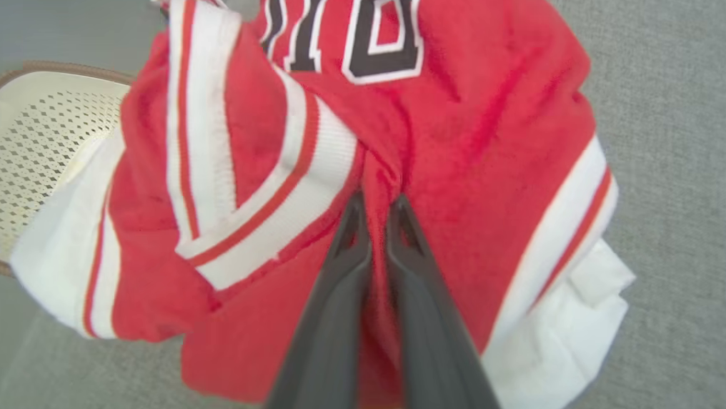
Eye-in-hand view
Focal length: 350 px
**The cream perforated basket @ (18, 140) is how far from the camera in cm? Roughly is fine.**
The cream perforated basket @ (18, 140) sits about 46cm away.

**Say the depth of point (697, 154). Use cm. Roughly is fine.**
Close to 12cm.

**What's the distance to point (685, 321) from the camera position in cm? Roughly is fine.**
That's 11cm.

